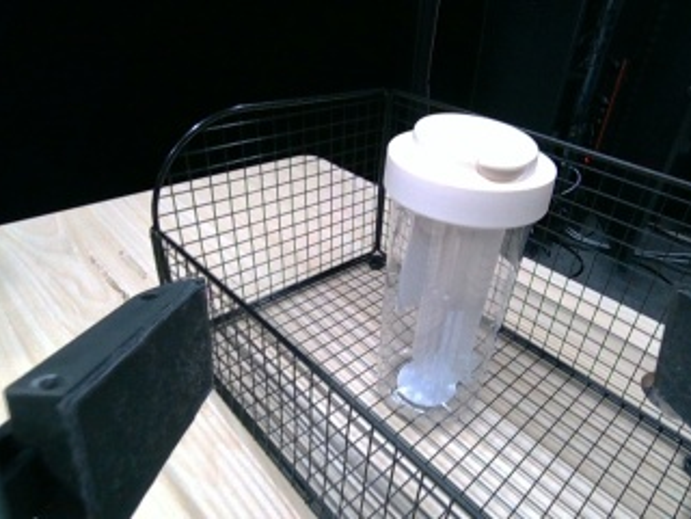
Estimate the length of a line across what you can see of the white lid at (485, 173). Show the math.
True size ≈ 7.6 cm
Opposite edges: (389, 154), (550, 187)
Size in the image = sqrt((550 - 389)^2 + (187 - 154)^2) = 164 px
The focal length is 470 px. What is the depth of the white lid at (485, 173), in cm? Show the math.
Depth = focal length * true size / size in the image = 470 * 7.6 / 164 = 21.8 cm
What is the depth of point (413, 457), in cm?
16.7
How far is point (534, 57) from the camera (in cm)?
143.2
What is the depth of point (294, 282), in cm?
42.9
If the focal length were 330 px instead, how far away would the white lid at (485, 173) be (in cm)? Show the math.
Depth = focal length * true size / size in the image = 330 * 7.6 / 164 = 15.3 cm
